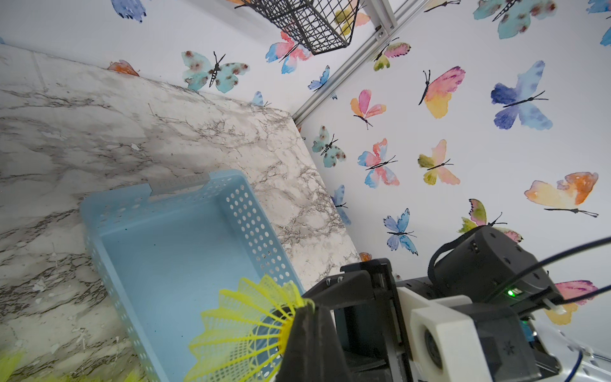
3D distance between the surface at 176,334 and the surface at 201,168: 0.26 m
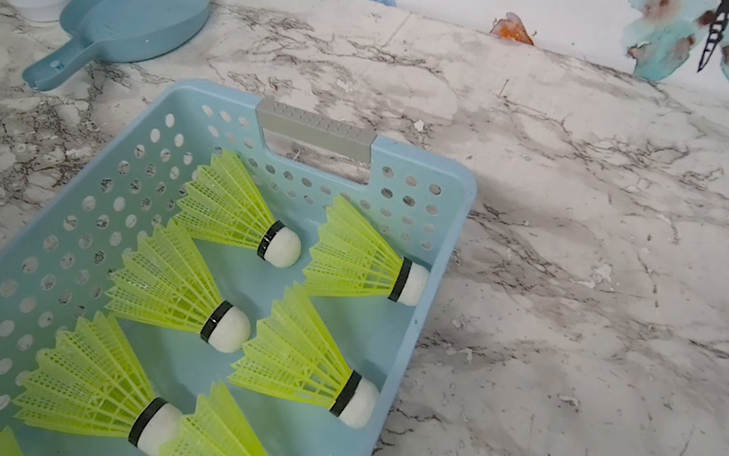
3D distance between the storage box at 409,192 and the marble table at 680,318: 0.19 m
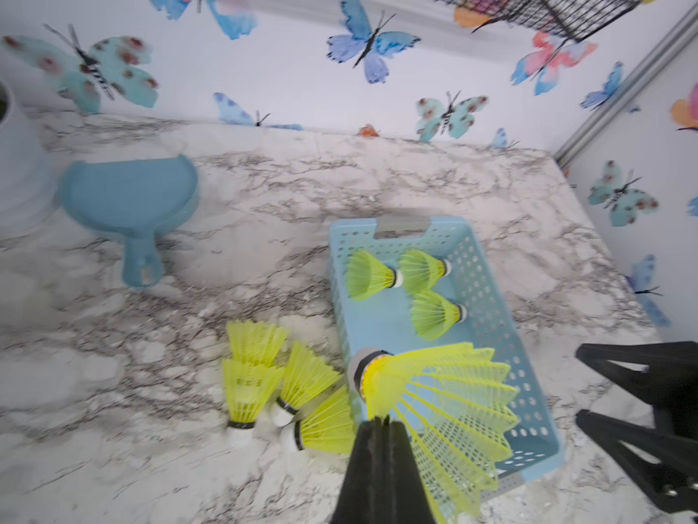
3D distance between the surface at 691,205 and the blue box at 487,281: 0.49 m
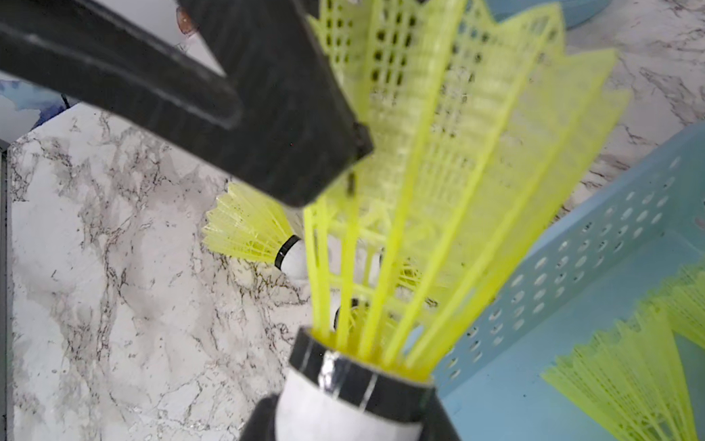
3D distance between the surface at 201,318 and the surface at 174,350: 0.03 m
